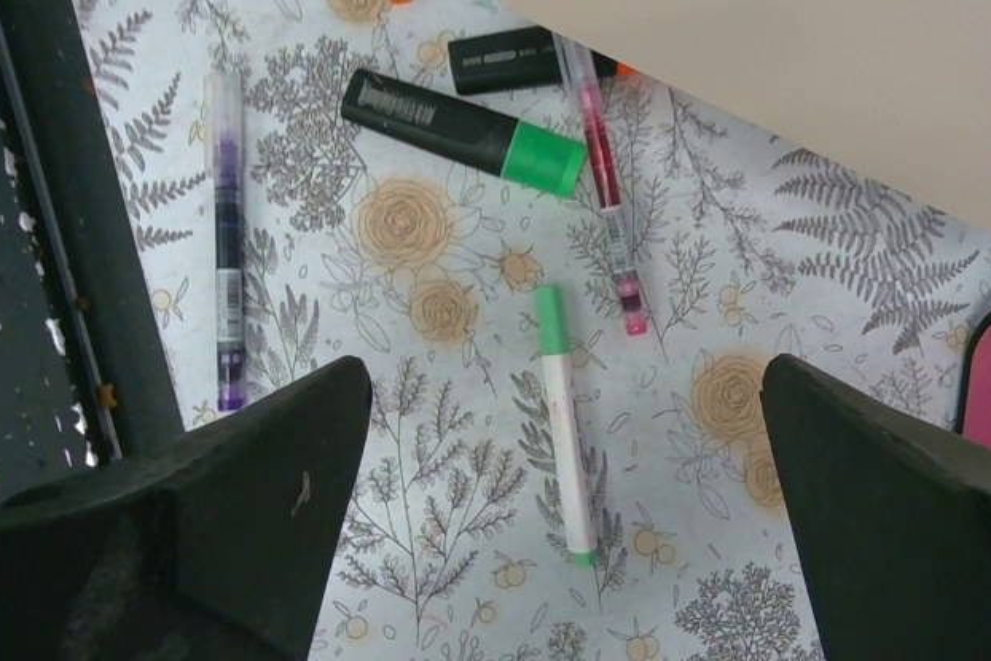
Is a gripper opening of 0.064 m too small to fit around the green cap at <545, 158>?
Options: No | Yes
No
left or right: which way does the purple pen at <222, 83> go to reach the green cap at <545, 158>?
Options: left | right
right
